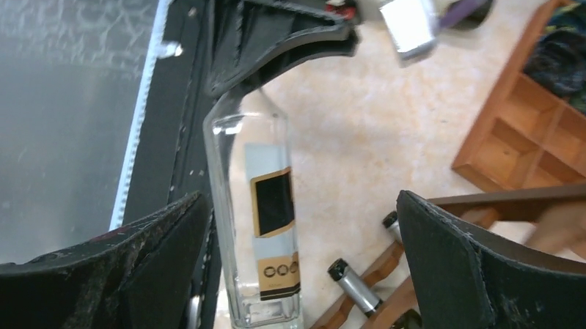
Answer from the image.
Q1. If the black round cap at pixel column 337, row 267 and the bottle at pixel column 245, row 124 swapped places, would the black round cap at pixel column 337, row 267 end up farther left in the picture?
[A] no
[B] yes
A1. B

Q2. Taking error as where the robot ended minus where it should be, in image x increasing rightward: if it should be at the bottle at pixel column 245, row 124 but ended at the black round cap at pixel column 337, row 267, is the error positive or negative?
[A] negative
[B] positive
A2. B

Q3. If the lens is focused on the bottle at pixel column 245, row 124, should I tell the photographer to turn the focus nearer or farther to sharpen the black round cap at pixel column 337, row 267?
[A] farther
[B] nearer
A3. A

Q4. Suppose a depth sensor's output is colored so far things are bright and near things are dark. Which of the black round cap at pixel column 337, row 267 or the bottle at pixel column 245, row 124 shows up brighter?
[A] the black round cap
[B] the bottle
A4. A

